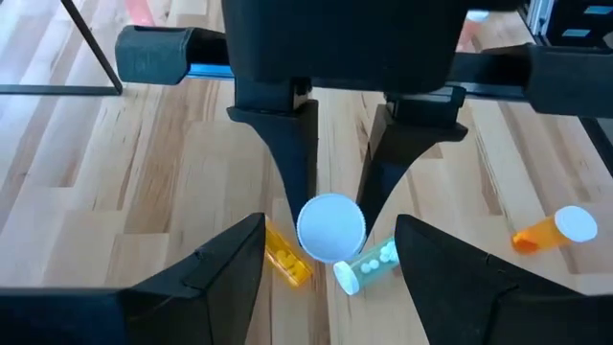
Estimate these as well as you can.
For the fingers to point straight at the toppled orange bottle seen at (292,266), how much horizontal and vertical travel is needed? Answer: 2.3 cm to the left and 9.8 cm down.
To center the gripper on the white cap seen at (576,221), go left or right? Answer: Right, I think.
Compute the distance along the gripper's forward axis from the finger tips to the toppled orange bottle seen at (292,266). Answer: Roughly 11.1 cm ahead of the tips.
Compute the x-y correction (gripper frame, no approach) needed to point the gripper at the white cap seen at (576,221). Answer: It's 19.2 cm to the right and 5.7 cm down.
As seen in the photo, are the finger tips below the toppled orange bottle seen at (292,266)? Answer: No.
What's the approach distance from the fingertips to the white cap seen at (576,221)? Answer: 11.1 cm more.
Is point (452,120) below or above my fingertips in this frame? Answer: Point (452,120) appears above the fingertips in the frame.
